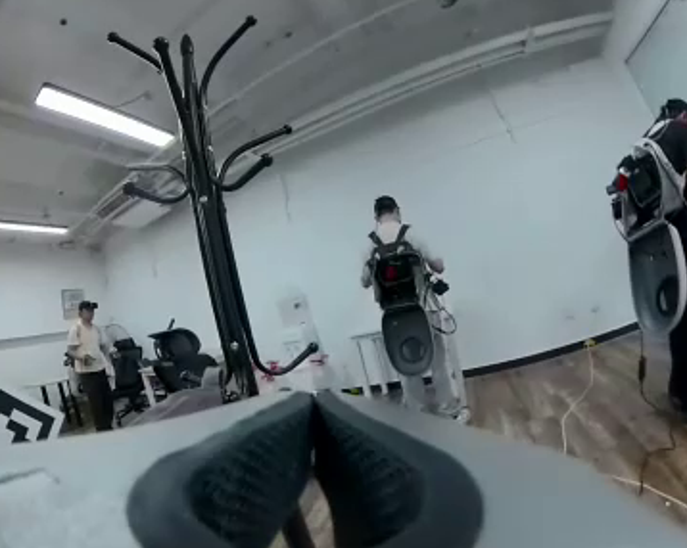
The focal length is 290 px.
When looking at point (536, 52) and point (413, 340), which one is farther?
point (536, 52)

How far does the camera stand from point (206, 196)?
1.437ft

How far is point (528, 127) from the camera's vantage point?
7.898 feet

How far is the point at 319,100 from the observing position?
3.00 meters

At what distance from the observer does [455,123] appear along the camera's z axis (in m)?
2.66

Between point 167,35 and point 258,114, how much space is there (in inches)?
57.86

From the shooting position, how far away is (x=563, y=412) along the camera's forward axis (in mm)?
1594

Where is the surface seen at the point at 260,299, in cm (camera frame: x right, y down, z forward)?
(-102.0, 32.9, 345.3)

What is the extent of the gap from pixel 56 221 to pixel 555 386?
266.17 inches

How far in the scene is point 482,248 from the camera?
2.64m

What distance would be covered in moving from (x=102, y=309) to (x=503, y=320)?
21.430 feet

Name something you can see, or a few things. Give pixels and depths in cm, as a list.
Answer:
- rack (208,221): 44.2 cm

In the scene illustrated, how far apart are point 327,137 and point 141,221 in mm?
3131

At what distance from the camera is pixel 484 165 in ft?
8.50

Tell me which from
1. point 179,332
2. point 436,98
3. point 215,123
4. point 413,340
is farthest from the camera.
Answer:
point 215,123

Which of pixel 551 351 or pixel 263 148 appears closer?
pixel 551 351

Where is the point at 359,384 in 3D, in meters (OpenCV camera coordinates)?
(0.187, 1.199, 3.072)

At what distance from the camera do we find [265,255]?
342.7 centimetres
